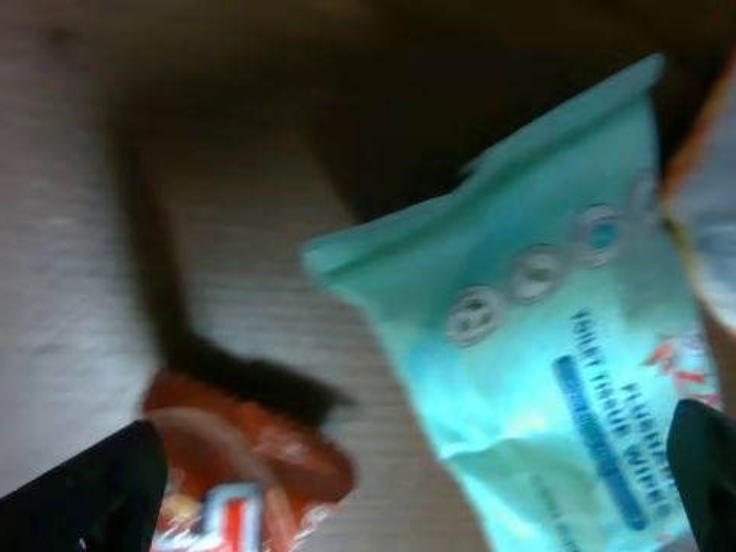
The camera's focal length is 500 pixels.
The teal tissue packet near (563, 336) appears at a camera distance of 0.107 metres.
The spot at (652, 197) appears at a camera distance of 0.104 metres.
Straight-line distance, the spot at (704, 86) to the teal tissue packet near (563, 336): 0.079 metres.
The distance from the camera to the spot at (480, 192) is 0.099 metres.
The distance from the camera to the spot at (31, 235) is 0.107 metres.
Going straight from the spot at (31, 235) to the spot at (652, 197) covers 0.132 metres.
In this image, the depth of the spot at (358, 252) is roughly 0.096 metres.
